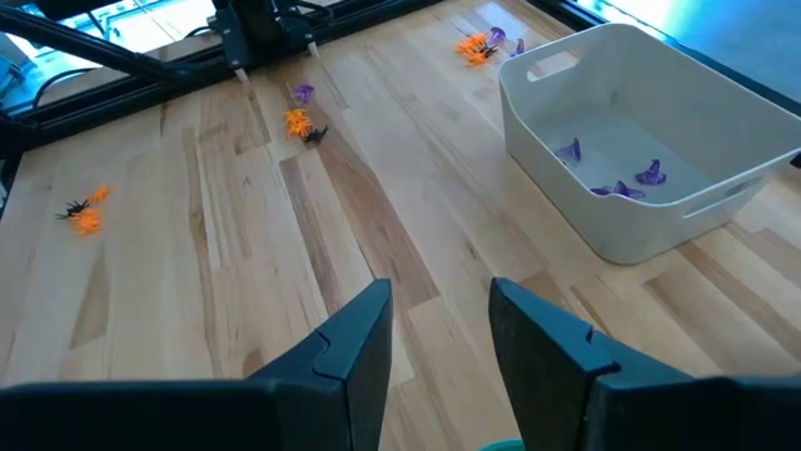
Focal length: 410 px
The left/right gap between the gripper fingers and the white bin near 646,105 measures 8.3 in right.
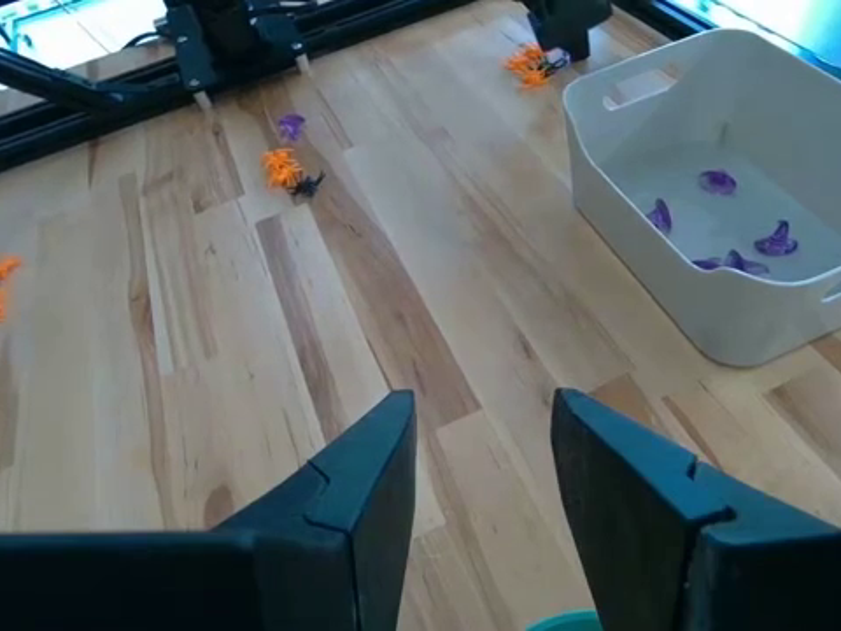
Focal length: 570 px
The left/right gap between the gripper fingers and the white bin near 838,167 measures 9.0 in right.
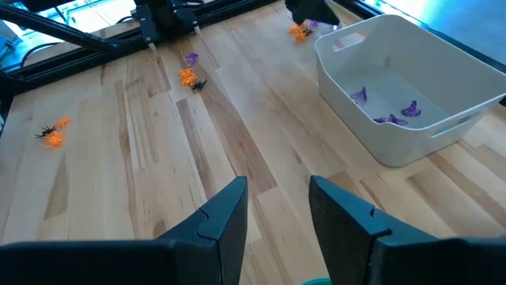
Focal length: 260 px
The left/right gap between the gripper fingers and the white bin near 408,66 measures 8.3 in right.
